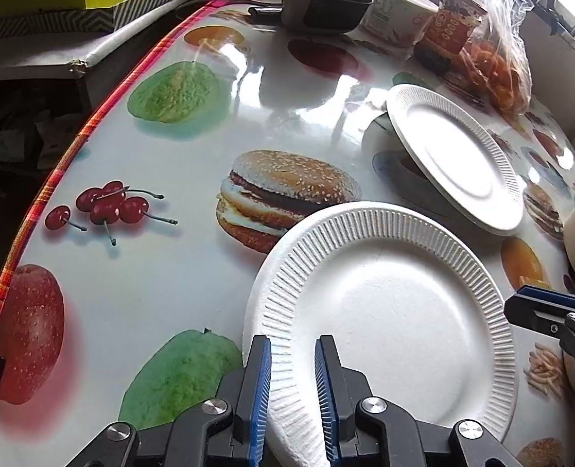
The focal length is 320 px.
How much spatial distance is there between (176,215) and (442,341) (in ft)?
0.562

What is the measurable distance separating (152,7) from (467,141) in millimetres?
436

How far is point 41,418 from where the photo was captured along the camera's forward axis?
0.333 feet

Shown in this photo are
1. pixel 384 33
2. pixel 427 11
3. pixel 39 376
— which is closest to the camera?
pixel 39 376

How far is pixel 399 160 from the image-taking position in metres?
0.245

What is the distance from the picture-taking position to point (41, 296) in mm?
132

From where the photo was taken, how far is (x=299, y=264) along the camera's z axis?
0.152 m

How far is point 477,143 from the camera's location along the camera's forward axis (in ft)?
0.967

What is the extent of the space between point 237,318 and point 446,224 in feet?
0.556

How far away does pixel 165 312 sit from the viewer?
146 millimetres

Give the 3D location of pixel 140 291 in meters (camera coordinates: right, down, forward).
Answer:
(-0.076, 0.028, 0.149)

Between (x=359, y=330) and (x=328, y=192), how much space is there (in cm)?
9.4

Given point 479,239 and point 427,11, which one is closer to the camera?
point 479,239

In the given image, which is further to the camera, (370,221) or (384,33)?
(384,33)

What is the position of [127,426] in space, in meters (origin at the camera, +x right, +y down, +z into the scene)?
(-0.040, 0.047, 0.061)

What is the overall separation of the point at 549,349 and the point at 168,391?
0.943 feet

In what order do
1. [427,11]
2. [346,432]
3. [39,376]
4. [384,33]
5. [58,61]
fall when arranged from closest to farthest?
[346,432], [39,376], [58,61], [427,11], [384,33]

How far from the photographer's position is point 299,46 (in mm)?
315

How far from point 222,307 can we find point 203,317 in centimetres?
1.1

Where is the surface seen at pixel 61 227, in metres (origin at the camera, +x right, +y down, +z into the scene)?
(-0.134, -0.007, 0.154)

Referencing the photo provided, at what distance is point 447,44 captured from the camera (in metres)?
0.347

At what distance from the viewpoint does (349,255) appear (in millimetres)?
169

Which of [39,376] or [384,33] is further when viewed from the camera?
[384,33]
